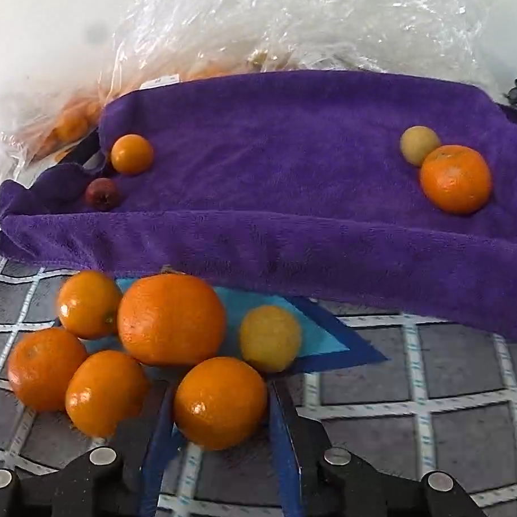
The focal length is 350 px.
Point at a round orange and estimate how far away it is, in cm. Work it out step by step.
Location: (220, 398)
Endpoints: (197, 443), (243, 362)
Size in the image = sqrt((243 - 197)**2 + (443 - 362)**2) = 93 px
Real size ~ 2.9 cm
Distance = focal length * real size / size in the image = 350 * 2.9 / 93 = 10.9 cm
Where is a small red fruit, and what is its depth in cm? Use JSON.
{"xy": [101, 194], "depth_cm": 21.6}
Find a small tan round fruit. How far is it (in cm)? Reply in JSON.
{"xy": [418, 140], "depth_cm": 17.0}
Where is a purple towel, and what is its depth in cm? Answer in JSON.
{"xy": [280, 183], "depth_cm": 19.9}
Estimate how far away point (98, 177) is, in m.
0.251
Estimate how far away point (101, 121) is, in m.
0.271
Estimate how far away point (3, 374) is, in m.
0.165
